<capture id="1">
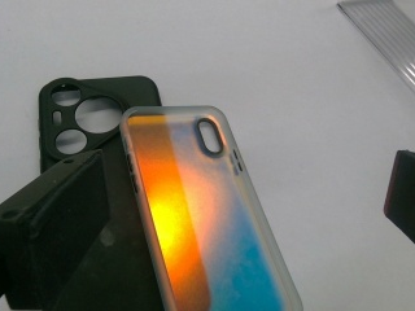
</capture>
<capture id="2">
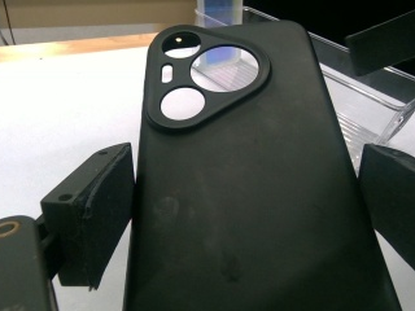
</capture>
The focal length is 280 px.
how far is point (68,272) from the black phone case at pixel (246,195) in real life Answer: My estimate is 0.05 m.
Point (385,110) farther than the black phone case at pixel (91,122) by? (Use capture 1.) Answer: Close to 0.06 m.
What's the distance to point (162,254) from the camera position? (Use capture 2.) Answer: I'd estimate 0.08 m.
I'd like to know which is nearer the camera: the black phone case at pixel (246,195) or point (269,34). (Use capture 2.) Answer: Closer: the black phone case at pixel (246,195)
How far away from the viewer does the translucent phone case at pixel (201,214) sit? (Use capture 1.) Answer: Its depth is about 0.17 m.
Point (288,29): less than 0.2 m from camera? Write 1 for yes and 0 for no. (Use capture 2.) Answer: 1
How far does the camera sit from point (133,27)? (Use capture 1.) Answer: Roughly 0.24 m from the viewpoint.
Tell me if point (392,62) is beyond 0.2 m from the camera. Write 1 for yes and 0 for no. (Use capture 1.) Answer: 1
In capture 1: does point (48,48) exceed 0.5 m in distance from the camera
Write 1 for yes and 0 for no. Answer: 0
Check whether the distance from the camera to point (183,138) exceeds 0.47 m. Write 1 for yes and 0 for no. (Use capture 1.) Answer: 0
